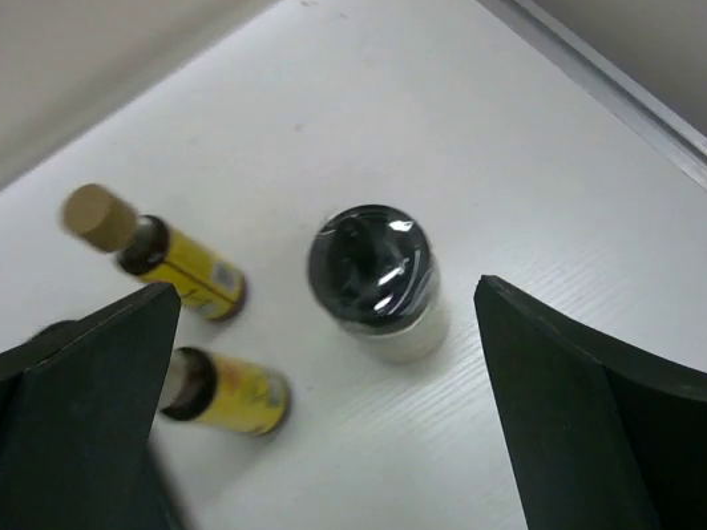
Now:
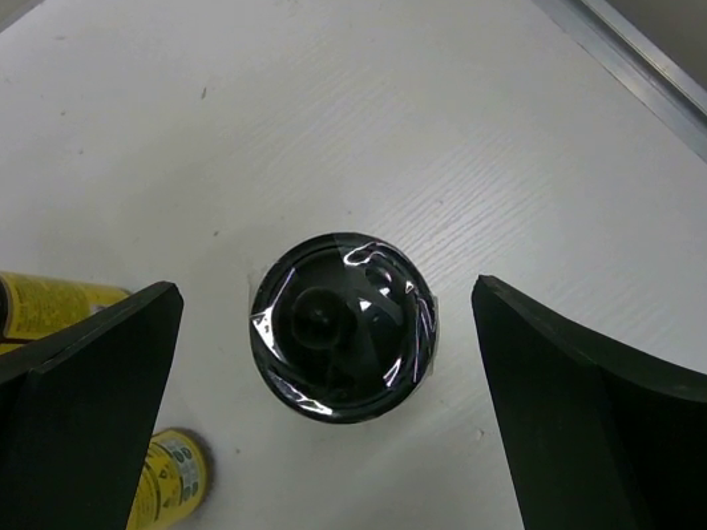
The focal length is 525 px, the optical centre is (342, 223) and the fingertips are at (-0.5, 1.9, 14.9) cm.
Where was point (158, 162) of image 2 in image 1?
[262, 174]
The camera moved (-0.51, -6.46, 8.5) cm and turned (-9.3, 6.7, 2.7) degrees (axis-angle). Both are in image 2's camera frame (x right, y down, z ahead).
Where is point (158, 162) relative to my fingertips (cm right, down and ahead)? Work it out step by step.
Same point in image 1: (262, 174)
Lens distortion: small
With the camera's turn undone = (262, 174) rotated by (9.3, -6.7, -2.7) degrees = (190, 89)
Shift in y = 89 - 162 = -73 px
Pixels from centre = 89 - 223 = -134 px
Depth = (focal length * move down - pixels from centre * move ahead) / shift = (525 * (-6.46) - (-134) * 8.5) / (-73) = (-3391.5 - (-1139)) / (-73) = -2252.5 / (-73) = 30.9 cm
Right of the camera = (x - centre x) * depth / focal length = (158 - 342) * 30.9 / 525 = -10.8 cm
Down from the camera = (y - centre y) * depth / focal length = (162 - 223) * 30.9 / 525 = -3.6 cm
From the fingertips = (right, down, depth) - fingertips = (-10.8, -3.6, 30.9) - (-0.5, 1.9, 14.9) = (-10.3, -5.5, 16.0) cm
Would the fingertips close on that exact spot? no
